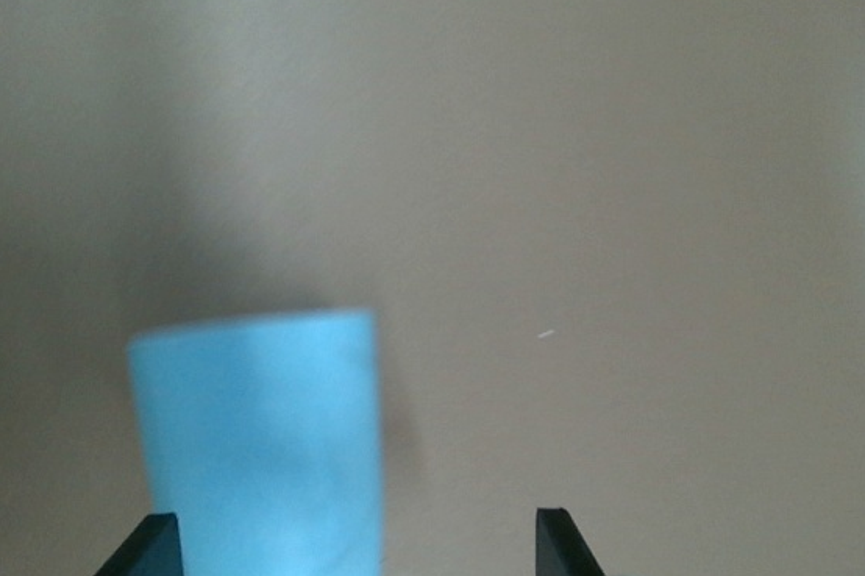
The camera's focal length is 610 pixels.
[INFO] jaw alignment to the cup at (256, 408): left: 0.03 meters, then up: 0.03 meters
